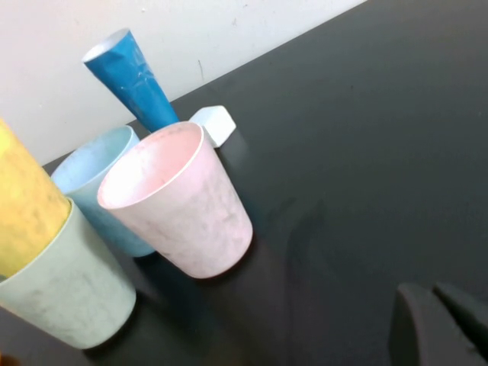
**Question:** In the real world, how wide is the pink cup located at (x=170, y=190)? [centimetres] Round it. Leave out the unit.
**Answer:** 6

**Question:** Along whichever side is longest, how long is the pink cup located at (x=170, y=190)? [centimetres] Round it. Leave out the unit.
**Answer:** 9

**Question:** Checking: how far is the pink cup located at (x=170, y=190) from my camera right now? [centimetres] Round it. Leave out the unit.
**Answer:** 22

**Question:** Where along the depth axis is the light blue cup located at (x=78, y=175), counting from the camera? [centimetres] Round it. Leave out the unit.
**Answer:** 31

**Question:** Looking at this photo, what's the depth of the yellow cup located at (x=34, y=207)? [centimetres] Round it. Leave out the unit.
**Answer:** 22

